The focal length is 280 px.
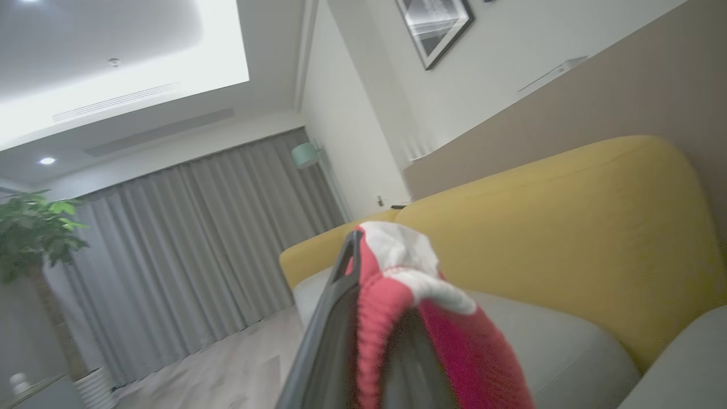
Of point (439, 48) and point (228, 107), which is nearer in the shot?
point (439, 48)

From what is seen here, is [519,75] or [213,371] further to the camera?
[213,371]

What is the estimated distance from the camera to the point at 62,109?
6.744ft

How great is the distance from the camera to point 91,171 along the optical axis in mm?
2981

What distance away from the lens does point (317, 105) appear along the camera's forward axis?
9.898ft

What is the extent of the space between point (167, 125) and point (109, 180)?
0.938m

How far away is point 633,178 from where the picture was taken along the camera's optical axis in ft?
1.740

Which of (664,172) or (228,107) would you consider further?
(228,107)

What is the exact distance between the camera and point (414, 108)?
1952 mm

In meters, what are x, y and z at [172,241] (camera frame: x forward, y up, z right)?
(3.146, -0.282, -2.197)

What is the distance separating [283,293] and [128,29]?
2820 millimetres

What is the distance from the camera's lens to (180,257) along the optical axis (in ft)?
10.331

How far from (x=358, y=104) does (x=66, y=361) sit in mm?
3198

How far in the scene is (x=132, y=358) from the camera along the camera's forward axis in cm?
286.5

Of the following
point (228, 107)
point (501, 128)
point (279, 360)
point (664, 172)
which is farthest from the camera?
point (228, 107)

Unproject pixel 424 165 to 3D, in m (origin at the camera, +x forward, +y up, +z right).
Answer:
(1.623, 0.303, 0.356)

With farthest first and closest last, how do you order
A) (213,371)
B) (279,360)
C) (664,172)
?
(213,371)
(279,360)
(664,172)

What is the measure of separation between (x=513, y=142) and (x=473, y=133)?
0.656ft

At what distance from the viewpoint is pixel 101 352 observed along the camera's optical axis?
278.9 centimetres

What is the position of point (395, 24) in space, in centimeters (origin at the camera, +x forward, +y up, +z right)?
(180.8, 127.3, 20.8)

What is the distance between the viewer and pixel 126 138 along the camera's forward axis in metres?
2.859

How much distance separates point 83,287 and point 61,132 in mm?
1616

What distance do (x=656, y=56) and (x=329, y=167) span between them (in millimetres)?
3040
